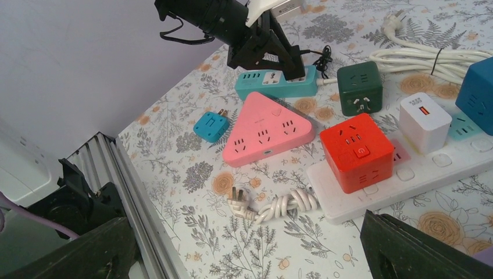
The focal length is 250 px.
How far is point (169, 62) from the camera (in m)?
0.678
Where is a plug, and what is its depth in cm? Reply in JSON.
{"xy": [425, 120], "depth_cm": 26.1}
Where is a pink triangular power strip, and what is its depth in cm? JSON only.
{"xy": [271, 130], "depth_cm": 39.7}
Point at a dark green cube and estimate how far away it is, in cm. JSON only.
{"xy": [358, 77], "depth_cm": 35.9}
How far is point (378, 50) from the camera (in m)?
0.415
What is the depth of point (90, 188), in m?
0.536
